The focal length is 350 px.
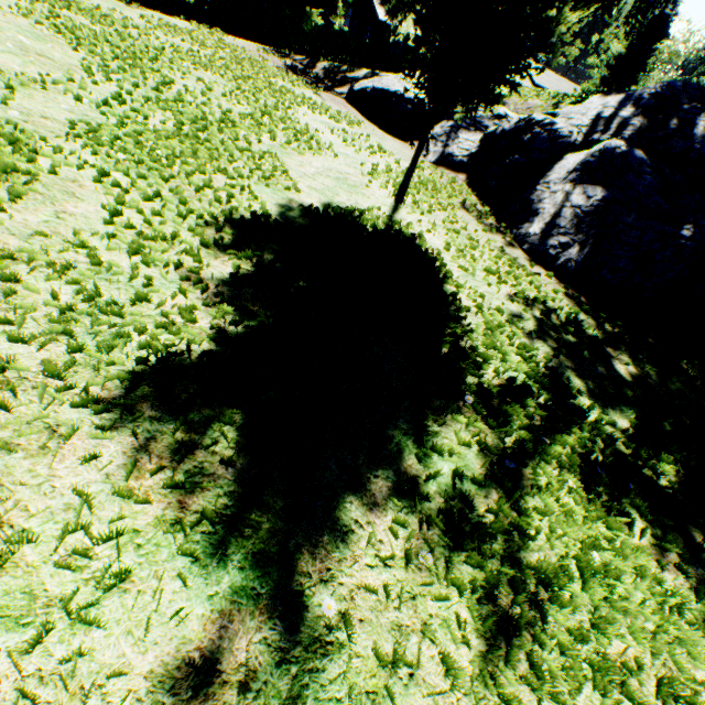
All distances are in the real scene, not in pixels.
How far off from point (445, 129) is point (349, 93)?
4442 millimetres

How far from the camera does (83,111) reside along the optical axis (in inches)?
176

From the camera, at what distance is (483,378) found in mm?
3176

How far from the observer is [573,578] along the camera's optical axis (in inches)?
79.7

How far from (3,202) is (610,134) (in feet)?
29.9

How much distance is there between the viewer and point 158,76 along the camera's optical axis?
21.1 ft

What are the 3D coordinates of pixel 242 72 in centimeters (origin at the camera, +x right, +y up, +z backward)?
(-291, 744, -935)

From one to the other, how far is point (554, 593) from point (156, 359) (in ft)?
8.79

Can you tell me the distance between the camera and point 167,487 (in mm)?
1670

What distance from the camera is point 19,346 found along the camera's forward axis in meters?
1.92

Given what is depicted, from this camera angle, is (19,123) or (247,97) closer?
(19,123)

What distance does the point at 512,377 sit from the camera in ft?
10.5

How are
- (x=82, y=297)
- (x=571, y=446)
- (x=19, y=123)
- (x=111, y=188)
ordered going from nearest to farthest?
1. (x=82, y=297)
2. (x=571, y=446)
3. (x=111, y=188)
4. (x=19, y=123)

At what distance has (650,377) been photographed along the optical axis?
4250 millimetres

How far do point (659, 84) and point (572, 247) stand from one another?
15.2 ft

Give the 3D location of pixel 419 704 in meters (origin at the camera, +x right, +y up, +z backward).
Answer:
(0.28, -1.45, -1.46)

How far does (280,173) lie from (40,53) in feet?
13.7

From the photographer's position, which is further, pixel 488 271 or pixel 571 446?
pixel 488 271

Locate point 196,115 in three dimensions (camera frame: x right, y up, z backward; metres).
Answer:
(-2.45, 3.73, -5.54)

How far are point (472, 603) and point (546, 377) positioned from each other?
2353mm

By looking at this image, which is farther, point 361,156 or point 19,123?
point 361,156

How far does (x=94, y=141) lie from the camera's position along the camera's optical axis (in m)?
3.94

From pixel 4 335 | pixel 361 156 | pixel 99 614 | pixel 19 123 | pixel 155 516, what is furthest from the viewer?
pixel 361 156
